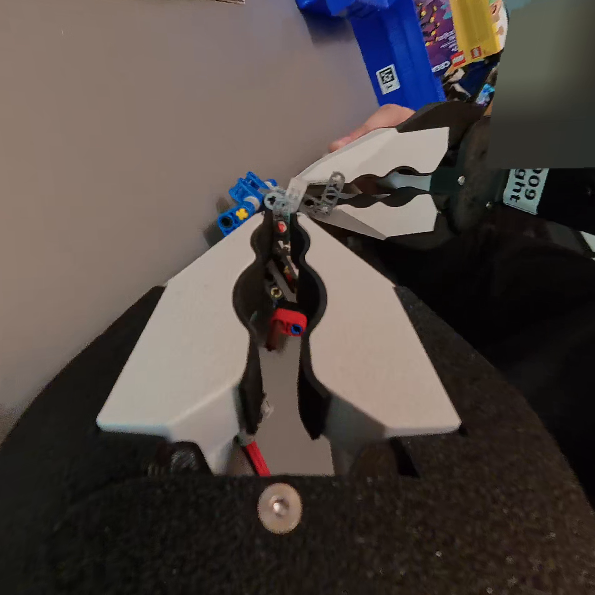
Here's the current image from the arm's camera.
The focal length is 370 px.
Camera distance of the spot at pixel x=467, y=312, in centimetres?

approximately 39.5 centimeters

In the actual world, the spot at pixel x=108, y=51 is how far from the spot at pixel x=237, y=162, in centimetres?

approximately 7.6 centimeters

Could you work out the distance between the spot at pixel x=310, y=118 and the spot at pixel x=238, y=190, in centimetres?

approximately 16.5 centimeters

Does the spot at pixel x=310, y=118 or the spot at pixel x=238, y=190 sit farther from the camera?

the spot at pixel x=310, y=118

Tell me if the spot at pixel x=108, y=51 is nearer to the camera than 9 centimeters. Answer yes or no.

no

